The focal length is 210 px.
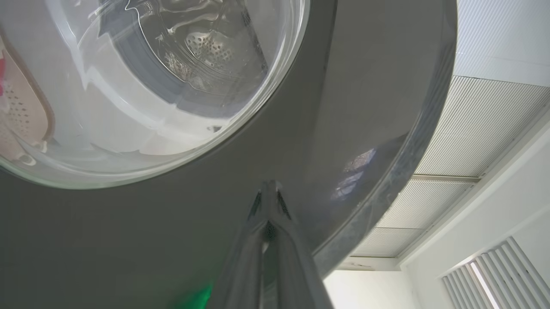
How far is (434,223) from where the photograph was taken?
244.0 cm

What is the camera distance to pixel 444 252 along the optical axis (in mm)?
2234

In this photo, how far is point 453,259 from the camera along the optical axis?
83.60 inches

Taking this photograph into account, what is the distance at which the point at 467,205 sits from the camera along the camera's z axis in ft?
6.704

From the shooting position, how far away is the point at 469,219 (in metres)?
2.050

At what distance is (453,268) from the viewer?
210.7 centimetres

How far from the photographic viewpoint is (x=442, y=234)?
2313 millimetres

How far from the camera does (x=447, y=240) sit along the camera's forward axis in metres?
2.241

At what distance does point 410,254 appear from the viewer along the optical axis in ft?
8.833
